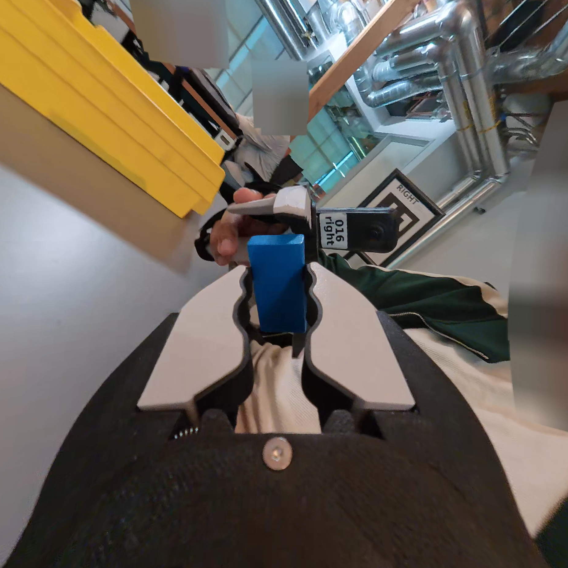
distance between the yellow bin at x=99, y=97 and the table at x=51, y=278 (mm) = 244
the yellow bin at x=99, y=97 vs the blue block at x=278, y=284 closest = blue block
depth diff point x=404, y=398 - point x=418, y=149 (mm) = -3059
